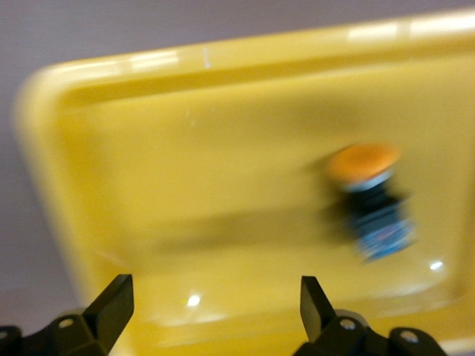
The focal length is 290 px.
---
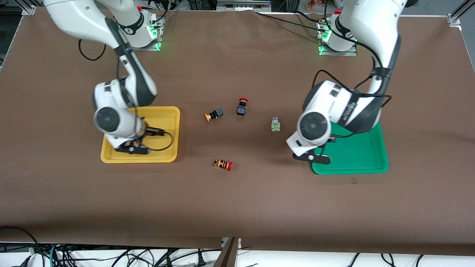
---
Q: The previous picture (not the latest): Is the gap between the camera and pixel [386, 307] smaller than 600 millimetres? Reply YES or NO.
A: YES
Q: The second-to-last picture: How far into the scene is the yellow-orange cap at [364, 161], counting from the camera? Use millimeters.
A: 189 millimetres
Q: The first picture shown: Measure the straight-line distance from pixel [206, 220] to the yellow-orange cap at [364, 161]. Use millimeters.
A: 119 millimetres
